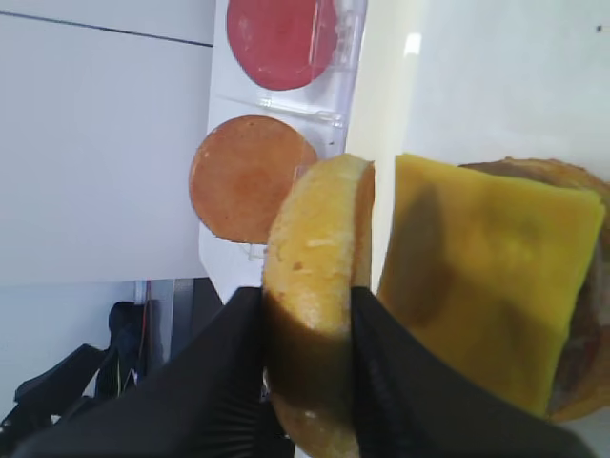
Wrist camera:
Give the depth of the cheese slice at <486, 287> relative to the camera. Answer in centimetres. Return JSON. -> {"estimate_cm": 15.2}
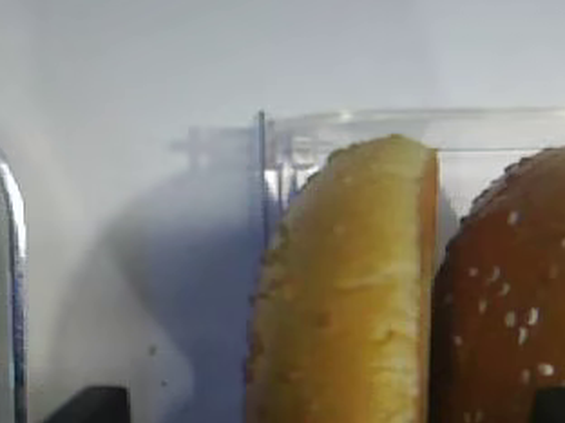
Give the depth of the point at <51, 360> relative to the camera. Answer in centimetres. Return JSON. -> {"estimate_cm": 20.9}
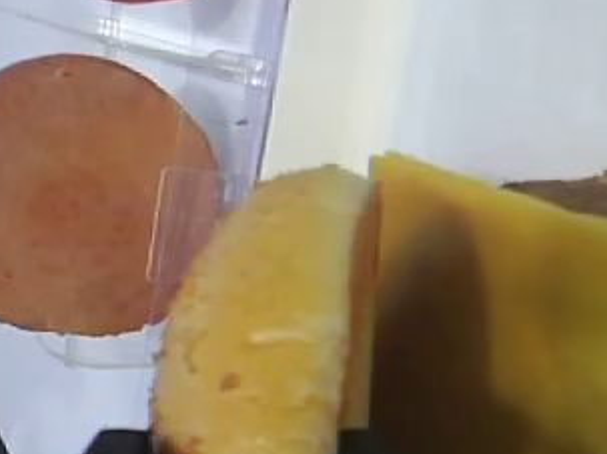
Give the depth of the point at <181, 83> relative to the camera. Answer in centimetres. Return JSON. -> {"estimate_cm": 37.7}
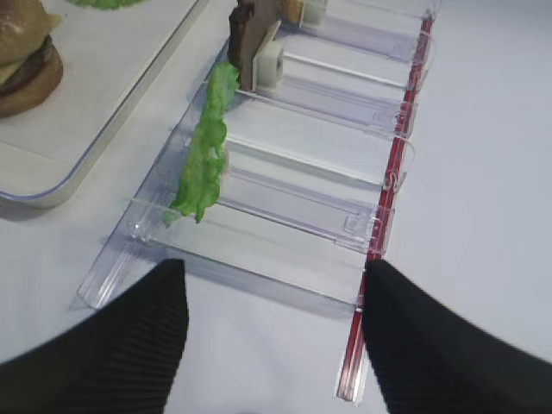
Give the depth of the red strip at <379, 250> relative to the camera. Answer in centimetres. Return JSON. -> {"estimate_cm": 30.9}
